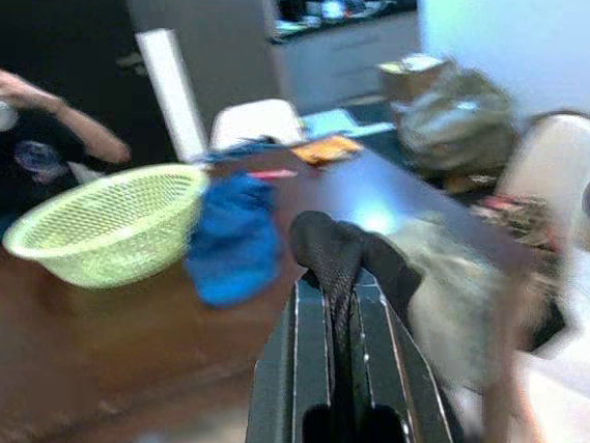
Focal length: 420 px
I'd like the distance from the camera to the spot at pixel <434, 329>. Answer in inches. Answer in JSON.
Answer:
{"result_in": 16.3}
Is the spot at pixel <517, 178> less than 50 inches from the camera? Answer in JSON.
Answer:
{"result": true}
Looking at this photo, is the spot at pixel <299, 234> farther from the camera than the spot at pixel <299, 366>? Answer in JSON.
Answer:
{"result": true}
